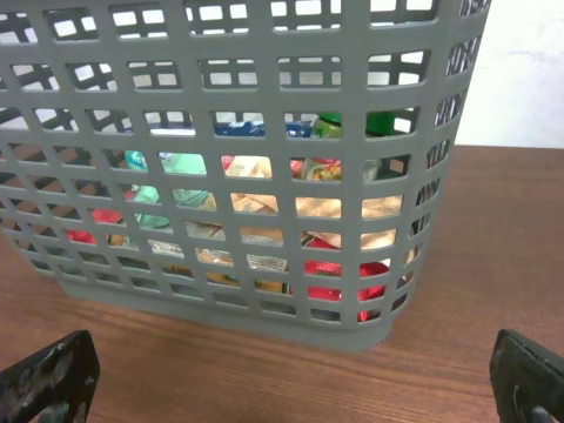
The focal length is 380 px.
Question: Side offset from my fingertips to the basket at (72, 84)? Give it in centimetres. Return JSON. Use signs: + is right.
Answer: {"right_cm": -10.7}

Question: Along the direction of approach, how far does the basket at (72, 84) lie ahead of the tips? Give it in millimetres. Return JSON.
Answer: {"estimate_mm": 115}

